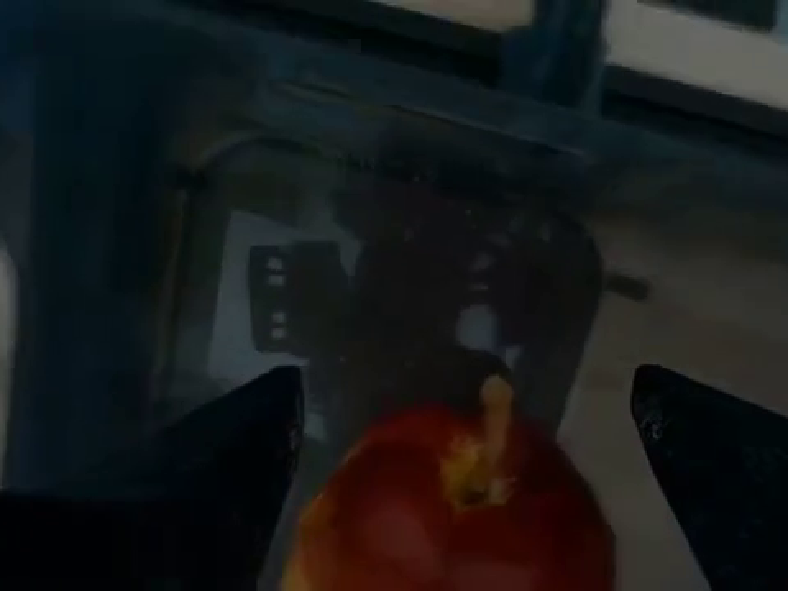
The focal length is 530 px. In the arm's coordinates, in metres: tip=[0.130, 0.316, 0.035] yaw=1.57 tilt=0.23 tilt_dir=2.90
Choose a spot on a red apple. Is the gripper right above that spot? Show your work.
Red apple: pixel (452, 501)
Going straight down, the gripper lands at: (456, 345)
Offset right in the picture ≈ -0.007 m
Offset up in the picture ≈ -0.015 m
Picture right, in the arm's axes = (cos(yaw), sin(yaw)) = (cos(1.57), sin(1.57)) = (0.001, 1.000)
Picture up, in the arm's axes = (-sin(yaw), cos(yaw)) = (-1.000, 0.001)
Move = offset right × picture right + offset up × picture up = -0.007 × (0.001, 1.000) + (-0.015) × (-1.000, 0.001) = (0.015, -0.007) m
Target = tip + move = (0.130, 0.316) + (0.015, -0.007) = (0.145, 0.309) m
Length of the move = √(0.015² + (-0.007)²) = 0.017 m
Lined up (within 0.02 m)? 0.017 < 0.02, so yes
